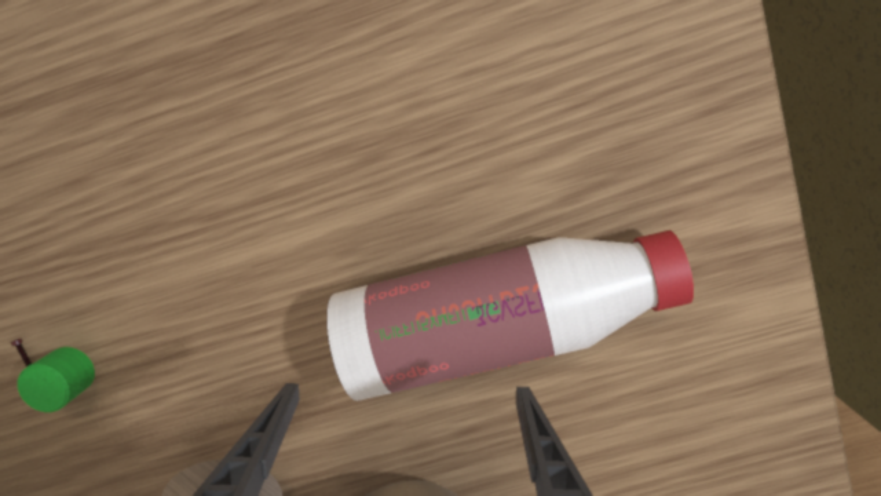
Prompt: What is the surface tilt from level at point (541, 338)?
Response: about 18 degrees

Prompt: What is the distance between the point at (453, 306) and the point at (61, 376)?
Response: about 0.177 meters

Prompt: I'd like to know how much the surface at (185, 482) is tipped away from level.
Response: about 90 degrees

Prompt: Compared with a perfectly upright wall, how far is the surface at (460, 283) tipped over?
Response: about 33 degrees

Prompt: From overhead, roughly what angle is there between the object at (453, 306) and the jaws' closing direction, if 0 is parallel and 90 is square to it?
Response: about 16 degrees

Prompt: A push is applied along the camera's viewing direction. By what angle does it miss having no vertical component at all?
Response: about 75 degrees

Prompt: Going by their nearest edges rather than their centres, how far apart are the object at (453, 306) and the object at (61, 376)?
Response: about 0.126 meters

